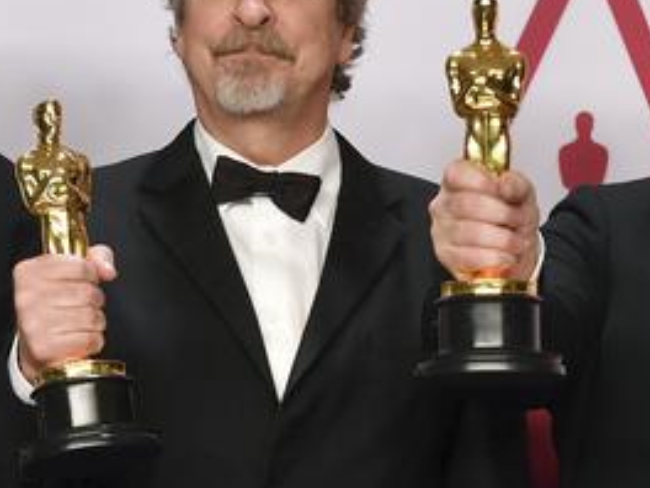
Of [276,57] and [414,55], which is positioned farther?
[414,55]

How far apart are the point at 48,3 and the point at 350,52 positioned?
3.15 ft

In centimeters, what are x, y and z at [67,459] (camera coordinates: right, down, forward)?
(-32, 26, 294)

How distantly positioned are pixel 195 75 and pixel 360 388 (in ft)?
1.74

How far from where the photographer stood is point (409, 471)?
10.8 ft

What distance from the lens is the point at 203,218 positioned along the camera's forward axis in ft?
11.0

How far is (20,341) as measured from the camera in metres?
3.07

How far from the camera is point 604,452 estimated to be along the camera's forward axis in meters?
3.29

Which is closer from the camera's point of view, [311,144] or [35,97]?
[311,144]

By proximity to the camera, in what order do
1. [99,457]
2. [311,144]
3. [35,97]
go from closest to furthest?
[99,457], [311,144], [35,97]

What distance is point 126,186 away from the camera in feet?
11.3

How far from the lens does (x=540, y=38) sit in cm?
439

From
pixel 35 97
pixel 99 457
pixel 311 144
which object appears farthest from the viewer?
pixel 35 97

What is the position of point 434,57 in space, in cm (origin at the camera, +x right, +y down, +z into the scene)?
(20, -34, 440)

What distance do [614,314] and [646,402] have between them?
14 centimetres

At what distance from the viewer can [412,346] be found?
3332mm

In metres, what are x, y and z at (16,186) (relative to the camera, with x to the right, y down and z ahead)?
(-0.47, -0.09, 3.61)

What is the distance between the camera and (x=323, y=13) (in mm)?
3453

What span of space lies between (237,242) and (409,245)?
0.81ft

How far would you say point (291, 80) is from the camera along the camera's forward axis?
3406 millimetres

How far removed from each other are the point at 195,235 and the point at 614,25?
52.1 inches

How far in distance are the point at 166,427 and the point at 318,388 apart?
22cm
